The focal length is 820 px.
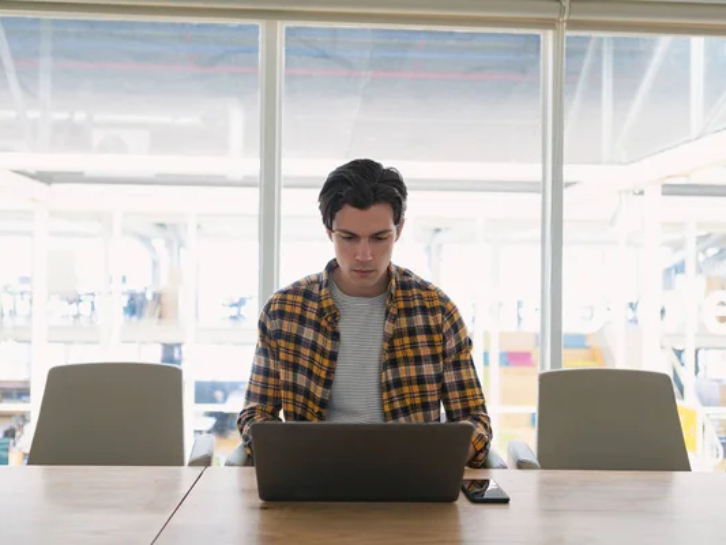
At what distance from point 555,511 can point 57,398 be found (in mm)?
1630

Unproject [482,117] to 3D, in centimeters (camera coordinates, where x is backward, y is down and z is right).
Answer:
(-390, -73, 57)

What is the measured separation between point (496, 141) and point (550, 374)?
1635 mm

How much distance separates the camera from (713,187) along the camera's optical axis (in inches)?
155

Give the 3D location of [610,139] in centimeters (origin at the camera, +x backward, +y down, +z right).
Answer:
(-391, -63, 118)

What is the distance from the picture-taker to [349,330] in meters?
2.32

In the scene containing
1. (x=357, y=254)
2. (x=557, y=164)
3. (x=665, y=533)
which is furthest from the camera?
(x=557, y=164)

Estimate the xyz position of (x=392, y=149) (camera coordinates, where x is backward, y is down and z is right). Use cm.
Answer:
(-387, -58, 14)

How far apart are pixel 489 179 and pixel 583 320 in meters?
0.80

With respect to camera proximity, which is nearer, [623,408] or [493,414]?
[623,408]

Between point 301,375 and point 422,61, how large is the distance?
6.76ft

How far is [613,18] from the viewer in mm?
3631

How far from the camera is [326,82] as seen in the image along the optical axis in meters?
3.80

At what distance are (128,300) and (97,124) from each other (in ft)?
2.70

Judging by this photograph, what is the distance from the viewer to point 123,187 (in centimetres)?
379

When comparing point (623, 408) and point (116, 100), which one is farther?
point (116, 100)

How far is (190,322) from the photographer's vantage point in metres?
3.80

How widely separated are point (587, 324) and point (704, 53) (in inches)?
54.6

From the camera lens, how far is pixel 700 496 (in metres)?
1.68

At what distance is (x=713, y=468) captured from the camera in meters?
3.94

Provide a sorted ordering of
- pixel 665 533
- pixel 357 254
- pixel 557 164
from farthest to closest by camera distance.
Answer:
pixel 557 164 > pixel 357 254 > pixel 665 533

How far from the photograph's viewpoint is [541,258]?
3838mm
